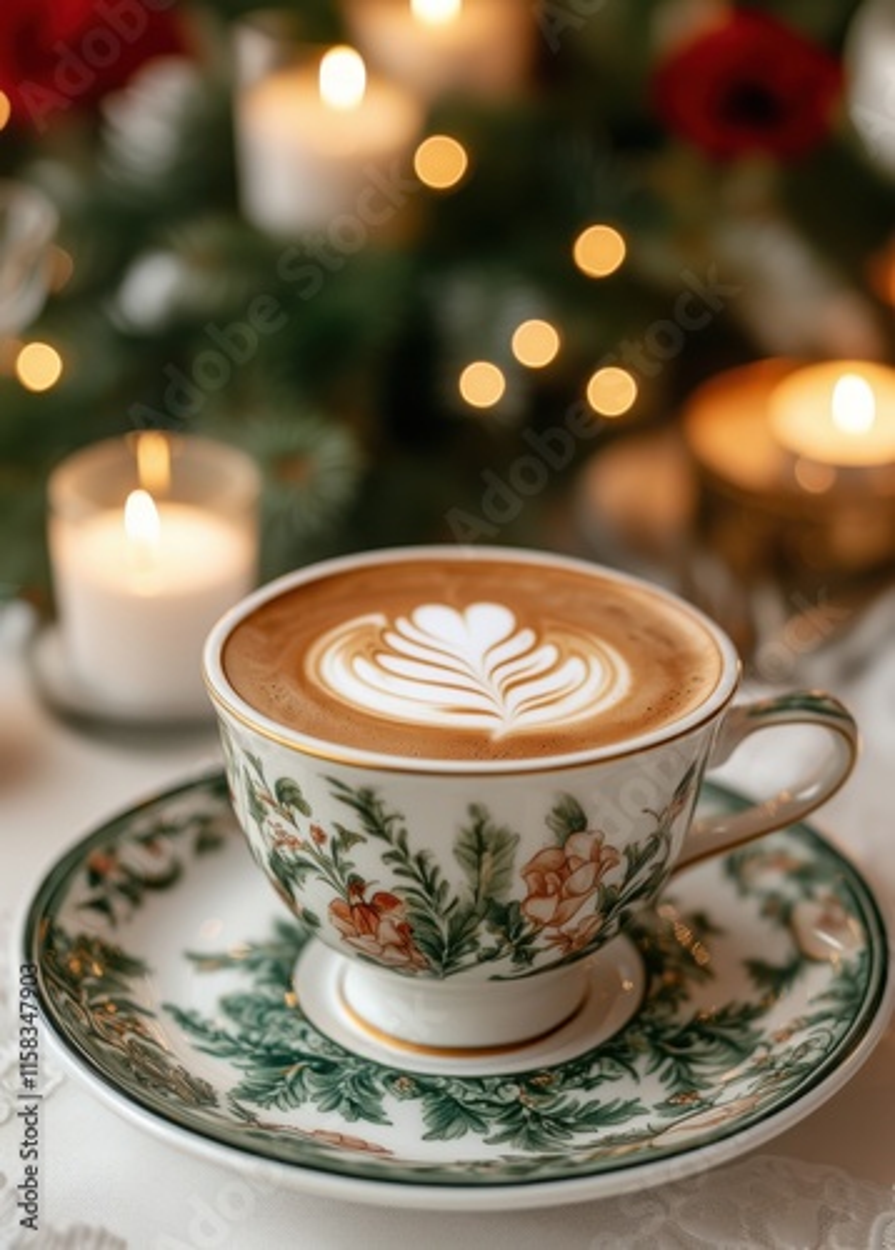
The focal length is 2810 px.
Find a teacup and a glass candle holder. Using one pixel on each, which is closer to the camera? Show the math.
Teacup: at (481, 773), depth ≈ 48.2 cm
Glass candle holder: at (148, 568), depth ≈ 68.2 cm
Comparison: 48.2 < 68.2
Answer: teacup
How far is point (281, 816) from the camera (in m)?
0.51
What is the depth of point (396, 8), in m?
0.80
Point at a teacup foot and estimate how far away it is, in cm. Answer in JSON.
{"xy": [471, 1013], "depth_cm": 51.8}
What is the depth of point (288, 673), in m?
0.52
